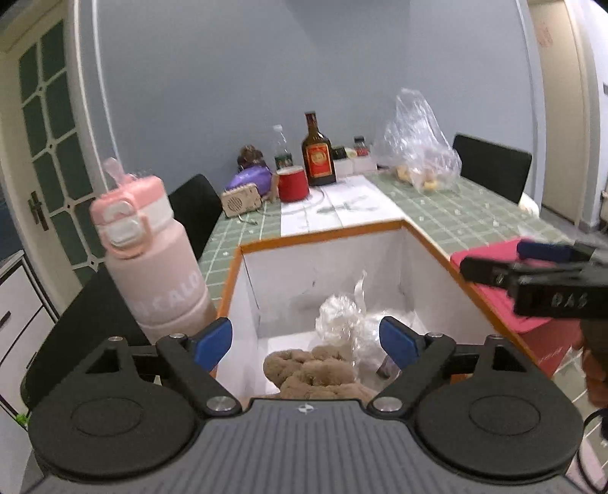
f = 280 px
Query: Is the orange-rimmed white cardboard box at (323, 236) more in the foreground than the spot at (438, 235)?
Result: Yep
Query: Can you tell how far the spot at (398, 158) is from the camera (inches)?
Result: 28.3 inches
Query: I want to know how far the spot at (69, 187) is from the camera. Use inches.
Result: 42.2 inches
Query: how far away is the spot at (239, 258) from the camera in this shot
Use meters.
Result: 0.323 meters
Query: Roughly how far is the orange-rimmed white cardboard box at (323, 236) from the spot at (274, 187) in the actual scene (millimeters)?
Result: 510 millimeters
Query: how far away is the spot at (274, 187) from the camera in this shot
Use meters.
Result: 0.805 meters
